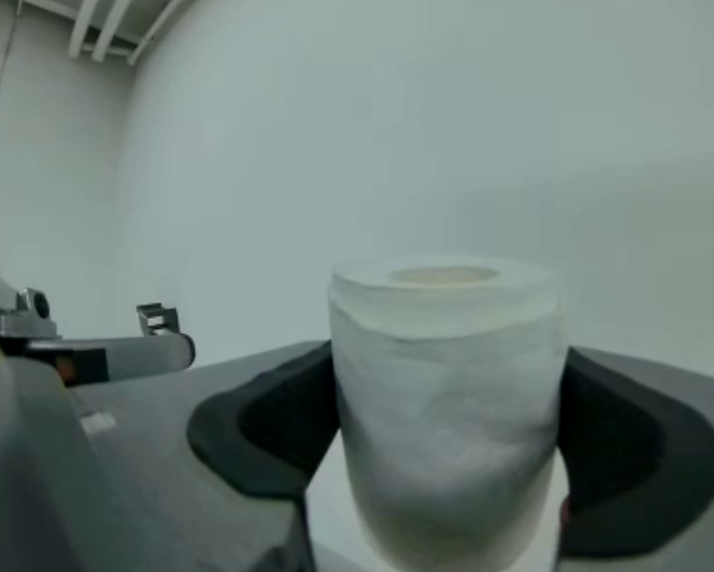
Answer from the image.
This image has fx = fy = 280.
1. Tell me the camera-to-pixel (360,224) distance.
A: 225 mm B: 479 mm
B: 479 mm
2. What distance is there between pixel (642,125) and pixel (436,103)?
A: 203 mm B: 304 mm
B: 304 mm
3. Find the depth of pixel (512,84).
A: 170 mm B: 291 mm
B: 291 mm
